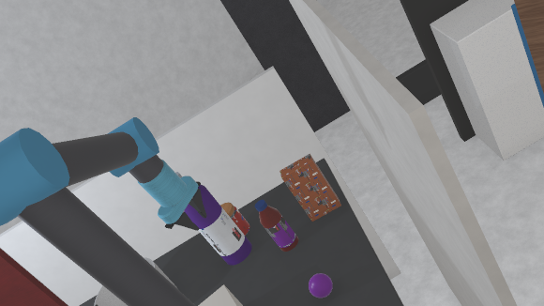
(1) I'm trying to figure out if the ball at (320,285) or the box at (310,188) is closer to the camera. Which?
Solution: The ball.
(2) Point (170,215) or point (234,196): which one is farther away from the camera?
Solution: Point (234,196).
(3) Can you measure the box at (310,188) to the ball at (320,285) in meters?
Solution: 0.30 meters.
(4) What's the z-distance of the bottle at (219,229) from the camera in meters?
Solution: 1.55 meters.
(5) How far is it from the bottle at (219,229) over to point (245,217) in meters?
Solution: 0.23 meters.
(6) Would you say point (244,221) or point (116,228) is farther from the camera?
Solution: Point (116,228).
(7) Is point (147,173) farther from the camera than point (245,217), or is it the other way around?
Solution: Point (245,217).
